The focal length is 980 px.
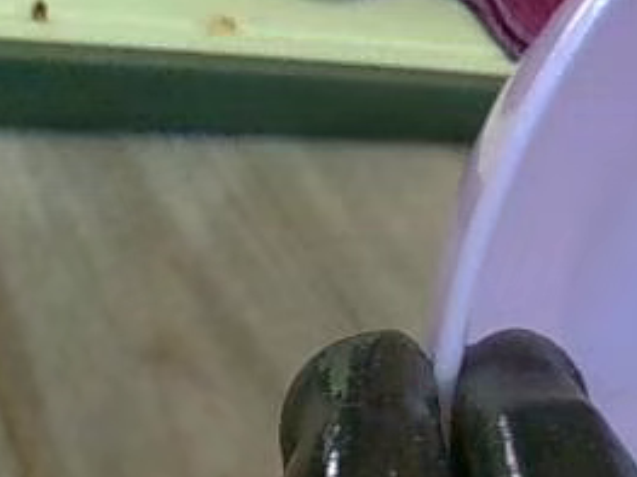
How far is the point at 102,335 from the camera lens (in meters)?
0.224

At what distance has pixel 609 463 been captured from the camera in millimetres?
69

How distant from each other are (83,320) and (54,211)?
3.6 cm

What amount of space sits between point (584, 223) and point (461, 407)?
0.049 m

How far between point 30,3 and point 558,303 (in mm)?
197

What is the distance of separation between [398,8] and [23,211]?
13.9 centimetres

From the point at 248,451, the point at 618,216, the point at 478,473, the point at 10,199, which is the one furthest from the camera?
the point at 10,199

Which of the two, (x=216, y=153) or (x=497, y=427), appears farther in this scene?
(x=216, y=153)

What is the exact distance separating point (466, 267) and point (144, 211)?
174 millimetres

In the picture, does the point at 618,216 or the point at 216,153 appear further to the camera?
the point at 216,153

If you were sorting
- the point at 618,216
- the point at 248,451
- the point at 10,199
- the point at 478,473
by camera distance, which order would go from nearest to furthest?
the point at 478,473, the point at 618,216, the point at 248,451, the point at 10,199

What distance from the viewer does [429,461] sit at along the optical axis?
0.233 ft

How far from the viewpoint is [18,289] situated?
229 mm

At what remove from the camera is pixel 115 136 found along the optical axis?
0.899ft

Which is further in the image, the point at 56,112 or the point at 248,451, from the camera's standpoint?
the point at 56,112

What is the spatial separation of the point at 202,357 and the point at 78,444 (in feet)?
0.117

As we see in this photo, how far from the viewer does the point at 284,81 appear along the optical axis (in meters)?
0.279

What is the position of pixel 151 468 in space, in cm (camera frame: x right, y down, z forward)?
(-3.4, 4.7, 20.1)

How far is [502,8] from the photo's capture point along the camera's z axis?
323mm

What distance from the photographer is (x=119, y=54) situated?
0.266 metres

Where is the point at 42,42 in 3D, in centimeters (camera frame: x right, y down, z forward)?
(-6.9, -4.9, 26.2)

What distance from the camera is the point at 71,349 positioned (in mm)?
219

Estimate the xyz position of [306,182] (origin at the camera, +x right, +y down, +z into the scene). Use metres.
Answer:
(-0.003, -0.015, 0.281)
